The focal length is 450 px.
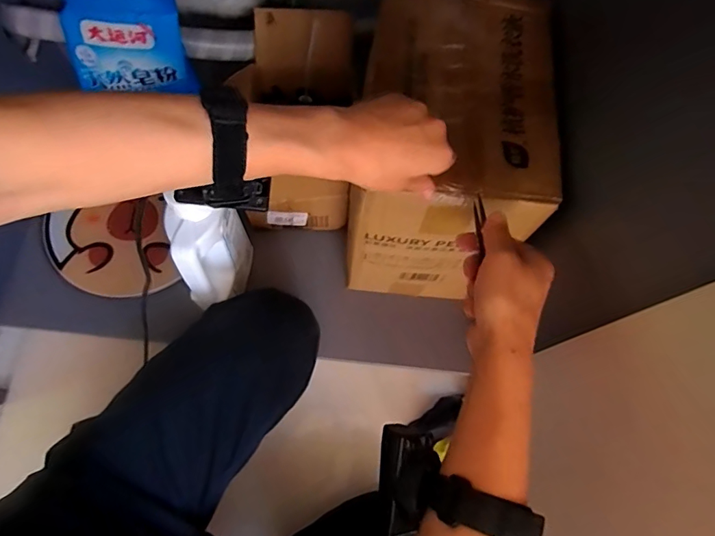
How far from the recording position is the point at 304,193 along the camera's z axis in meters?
0.61

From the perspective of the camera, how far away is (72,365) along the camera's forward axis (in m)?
0.75

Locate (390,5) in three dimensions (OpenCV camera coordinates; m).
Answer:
(0.037, -0.297, 0.515)

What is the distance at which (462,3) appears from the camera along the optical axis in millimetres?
505

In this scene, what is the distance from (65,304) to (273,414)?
37.4 centimetres

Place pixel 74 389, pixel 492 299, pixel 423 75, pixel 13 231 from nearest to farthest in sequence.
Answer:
1. pixel 492 299
2. pixel 423 75
3. pixel 13 231
4. pixel 74 389

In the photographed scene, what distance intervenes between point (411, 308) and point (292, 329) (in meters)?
0.22

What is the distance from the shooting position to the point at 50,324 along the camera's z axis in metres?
0.66

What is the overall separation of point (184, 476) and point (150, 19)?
1.945ft

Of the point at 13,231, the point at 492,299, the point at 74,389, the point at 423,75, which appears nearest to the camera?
the point at 492,299

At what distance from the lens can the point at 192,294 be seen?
593mm

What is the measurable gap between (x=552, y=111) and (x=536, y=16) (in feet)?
0.40

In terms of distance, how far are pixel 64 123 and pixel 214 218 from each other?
11.08 inches

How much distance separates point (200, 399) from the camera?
1.587 ft

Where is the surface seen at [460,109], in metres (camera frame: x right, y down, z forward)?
(0.104, -0.161, 0.463)

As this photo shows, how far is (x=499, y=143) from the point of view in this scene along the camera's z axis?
44.9cm

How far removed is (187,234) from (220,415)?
0.20 meters

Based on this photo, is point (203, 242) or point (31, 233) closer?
point (203, 242)

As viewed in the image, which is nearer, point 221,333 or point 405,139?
point 405,139

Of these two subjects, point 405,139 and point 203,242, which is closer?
point 405,139

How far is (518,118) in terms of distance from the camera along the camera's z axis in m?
0.47

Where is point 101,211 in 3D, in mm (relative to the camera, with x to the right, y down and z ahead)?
(-392, -86, 680)

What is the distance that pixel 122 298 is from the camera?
0.66 m
